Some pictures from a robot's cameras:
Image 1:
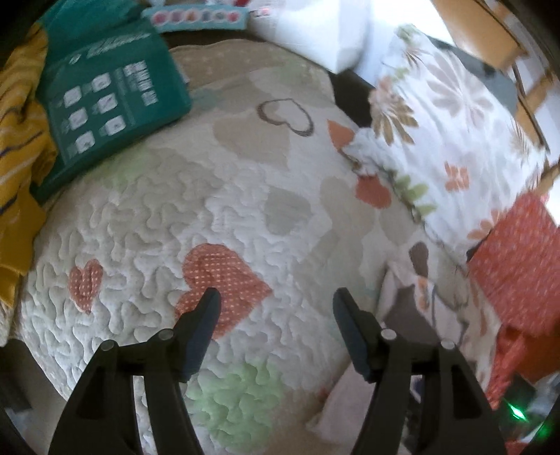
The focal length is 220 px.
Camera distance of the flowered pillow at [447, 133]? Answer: Close to 29.3 cm.
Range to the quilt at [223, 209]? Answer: Its depth is about 22.0 cm.
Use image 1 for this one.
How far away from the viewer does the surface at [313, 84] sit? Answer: It's roughly 45.2 cm from the lens.
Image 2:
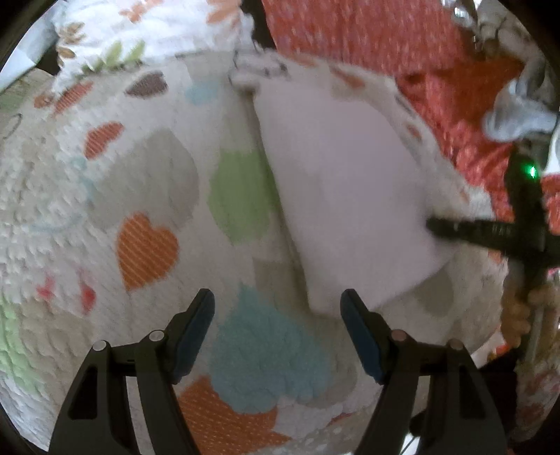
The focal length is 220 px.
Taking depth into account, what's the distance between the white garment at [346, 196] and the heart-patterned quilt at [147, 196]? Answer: That's roughly 18.1 cm.
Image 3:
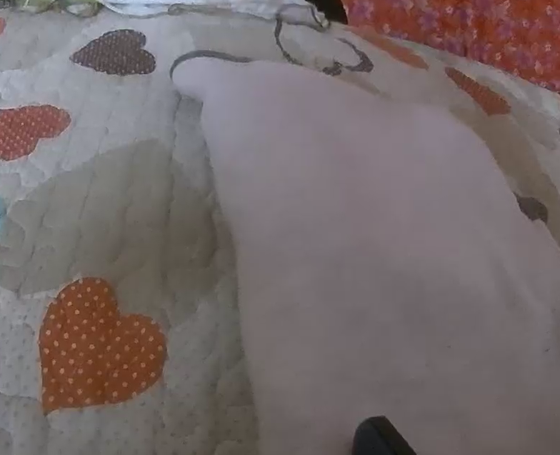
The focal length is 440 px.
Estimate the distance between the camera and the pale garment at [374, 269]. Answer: It's roughly 16.5 cm from the lens.
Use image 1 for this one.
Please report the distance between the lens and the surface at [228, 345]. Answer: 16.5 cm from the camera.
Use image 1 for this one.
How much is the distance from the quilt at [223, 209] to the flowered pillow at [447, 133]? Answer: That's roughly 44.2 cm.
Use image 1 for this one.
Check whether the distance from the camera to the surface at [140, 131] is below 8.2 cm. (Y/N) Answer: N
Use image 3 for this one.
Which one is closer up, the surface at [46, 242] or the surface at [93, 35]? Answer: The surface at [46, 242] is the nearer one.
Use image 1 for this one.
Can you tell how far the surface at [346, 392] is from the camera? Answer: Estimated at 17.9 cm.
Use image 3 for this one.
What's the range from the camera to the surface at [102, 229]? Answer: The depth is 20.4 cm.
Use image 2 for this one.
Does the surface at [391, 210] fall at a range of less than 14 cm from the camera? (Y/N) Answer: N
